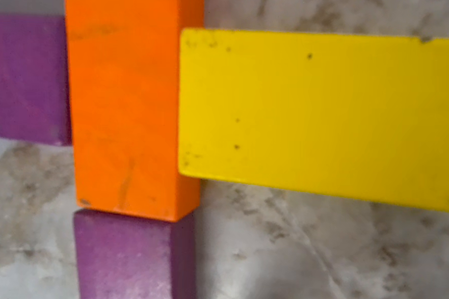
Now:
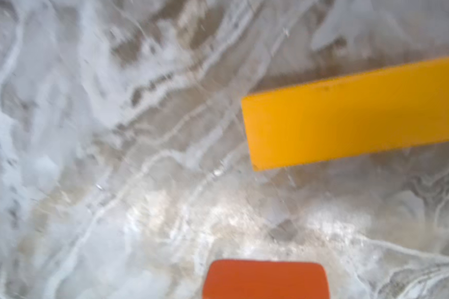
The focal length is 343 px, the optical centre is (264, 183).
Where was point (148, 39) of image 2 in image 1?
out of view
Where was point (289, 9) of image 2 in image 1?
out of view
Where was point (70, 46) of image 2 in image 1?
out of view
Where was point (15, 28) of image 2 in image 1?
out of view
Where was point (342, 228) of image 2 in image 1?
out of view
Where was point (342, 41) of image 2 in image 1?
out of view
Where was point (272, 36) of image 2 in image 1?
out of view
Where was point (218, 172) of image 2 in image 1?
out of view
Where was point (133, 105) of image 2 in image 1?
out of view
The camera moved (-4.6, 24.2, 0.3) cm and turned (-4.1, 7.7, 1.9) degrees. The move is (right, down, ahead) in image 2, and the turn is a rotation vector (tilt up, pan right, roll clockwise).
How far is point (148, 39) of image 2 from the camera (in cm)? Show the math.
In image 1: out of view, so can't triangulate
Depth ≈ 15.0 cm
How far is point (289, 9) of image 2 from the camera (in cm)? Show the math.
In image 1: out of view, so can't triangulate
Depth ≈ 14.1 cm
